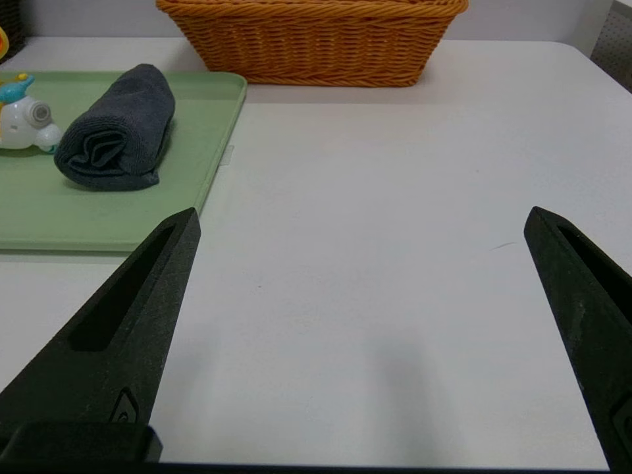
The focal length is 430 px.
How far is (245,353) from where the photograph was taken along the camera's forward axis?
213 millimetres

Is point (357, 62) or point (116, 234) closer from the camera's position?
point (116, 234)

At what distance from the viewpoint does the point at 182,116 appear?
39.9 cm

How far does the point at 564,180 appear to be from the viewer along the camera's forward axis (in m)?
0.32

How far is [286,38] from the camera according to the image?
40.8cm

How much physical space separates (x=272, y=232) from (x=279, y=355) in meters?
0.09

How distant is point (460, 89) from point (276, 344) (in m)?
0.35

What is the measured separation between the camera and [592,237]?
10.76 inches

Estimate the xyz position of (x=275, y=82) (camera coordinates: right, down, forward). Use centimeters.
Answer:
(-4.3, -16.3, 45.4)

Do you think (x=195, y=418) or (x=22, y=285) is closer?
(x=195, y=418)

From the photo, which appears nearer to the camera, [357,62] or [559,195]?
[559,195]

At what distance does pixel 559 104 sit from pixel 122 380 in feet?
1.54

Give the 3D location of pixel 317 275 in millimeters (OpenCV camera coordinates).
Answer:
(1, 23, 251)

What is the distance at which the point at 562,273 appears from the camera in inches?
3.81

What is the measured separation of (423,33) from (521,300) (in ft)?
0.90

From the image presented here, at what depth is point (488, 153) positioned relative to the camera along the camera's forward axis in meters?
0.35

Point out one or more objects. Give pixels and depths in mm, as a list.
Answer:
- orange basket [315, 39]: 408 mm
- towel [120, 129]: 286 mm

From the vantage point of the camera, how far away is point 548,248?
10.5 cm
